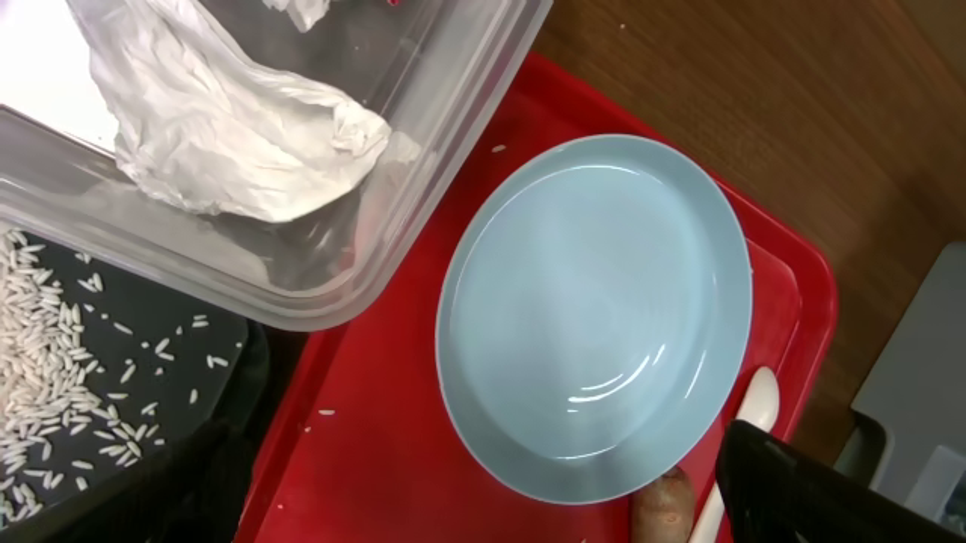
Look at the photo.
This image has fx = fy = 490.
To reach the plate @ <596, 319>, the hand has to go right.
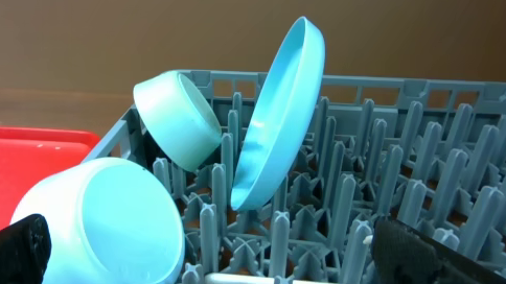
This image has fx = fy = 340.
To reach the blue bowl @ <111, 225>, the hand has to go left.
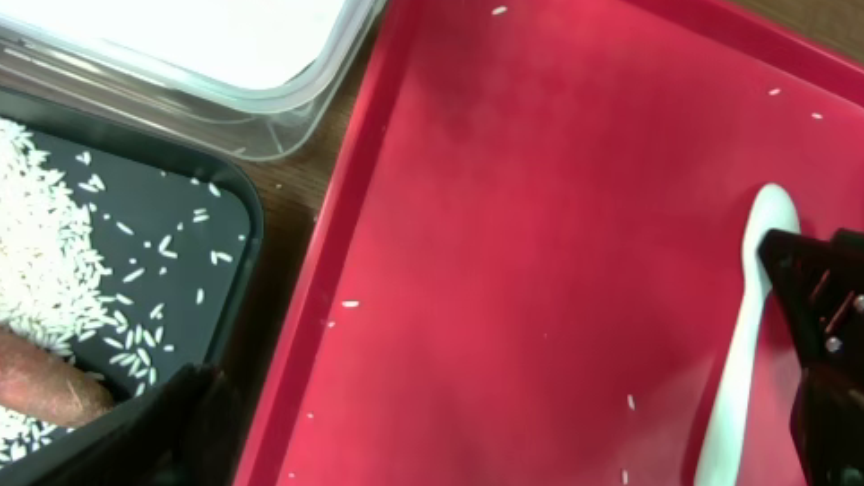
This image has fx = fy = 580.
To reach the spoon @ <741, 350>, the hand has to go right.
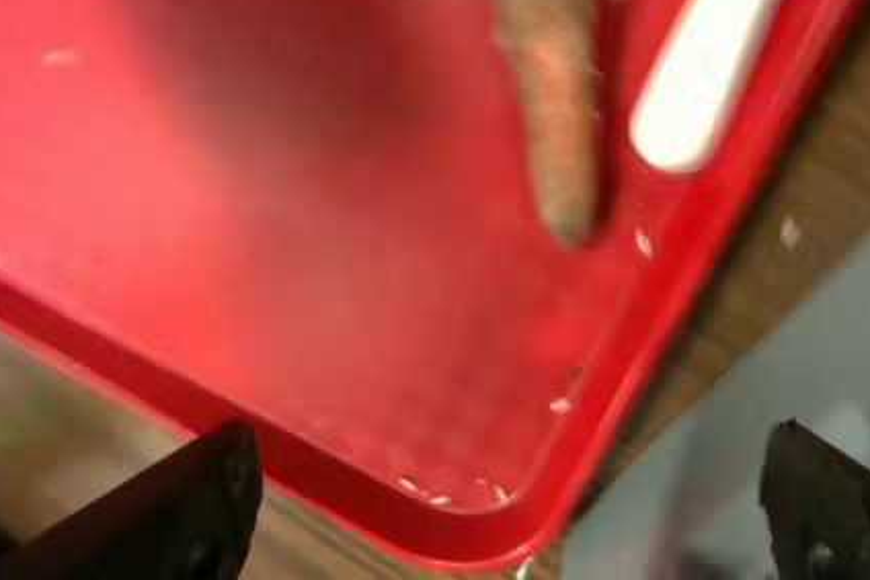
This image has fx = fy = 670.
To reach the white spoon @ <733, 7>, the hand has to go right.
